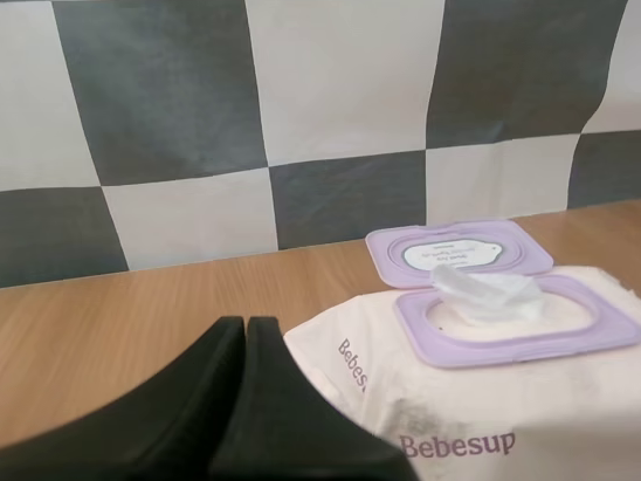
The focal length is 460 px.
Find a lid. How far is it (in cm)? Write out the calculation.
Pixel: (489, 246)
Edge pixels: (373, 261), (536, 242)
Apparent size = √((536 − 373)² + (261 − 242)²) = 164 px
True size ≈ 11.2 cm
Distance from the camera = focal length × true size ÷ apparent size = 460 × 11.2 ÷ 164 = 31.4 cm
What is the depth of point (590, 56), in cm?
39.4
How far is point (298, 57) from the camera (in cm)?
38.8
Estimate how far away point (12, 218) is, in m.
0.43
